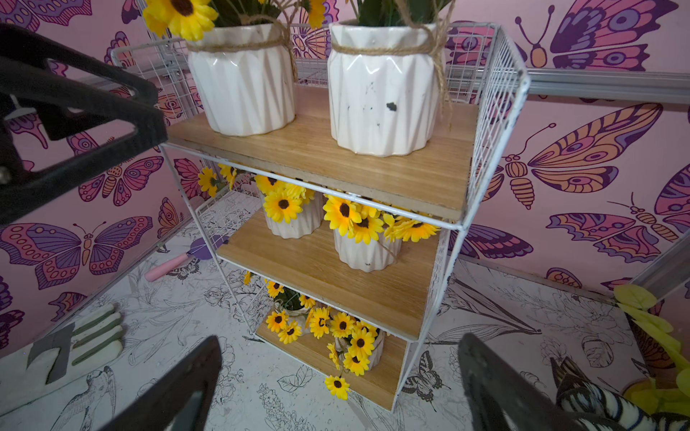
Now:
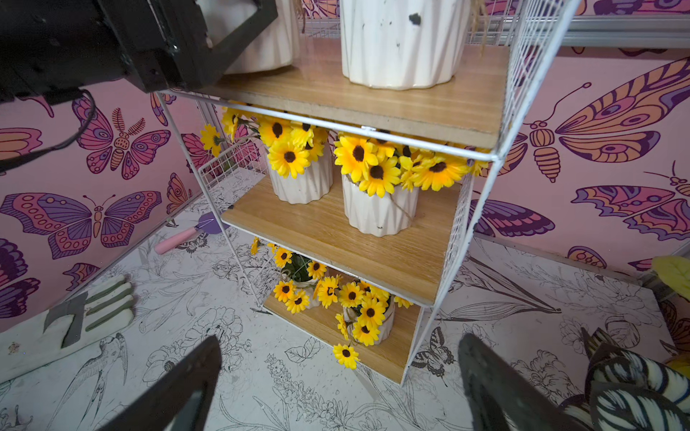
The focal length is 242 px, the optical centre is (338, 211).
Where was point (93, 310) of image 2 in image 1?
[81, 343]
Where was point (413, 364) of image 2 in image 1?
[403, 390]
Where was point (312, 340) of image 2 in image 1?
[304, 368]
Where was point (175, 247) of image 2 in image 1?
[166, 273]
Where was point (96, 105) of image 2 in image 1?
[91, 135]
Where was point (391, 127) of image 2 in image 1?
[373, 196]
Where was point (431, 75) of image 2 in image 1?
[407, 146]
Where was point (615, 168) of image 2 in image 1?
[582, 197]
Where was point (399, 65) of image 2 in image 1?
[380, 139]
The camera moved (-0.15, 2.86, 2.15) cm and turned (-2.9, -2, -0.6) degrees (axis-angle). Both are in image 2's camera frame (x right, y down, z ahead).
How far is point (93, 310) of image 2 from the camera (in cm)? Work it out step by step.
Same point in image 1: (81, 343)
Lens distortion: small, but non-square pixels can throw off triangulation
Depth: about 51.5 cm
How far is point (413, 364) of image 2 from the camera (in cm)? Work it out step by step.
Same point in image 1: (403, 390)
Lens distortion: small, but non-square pixels can throw off triangulation
Depth: about 41.7 cm
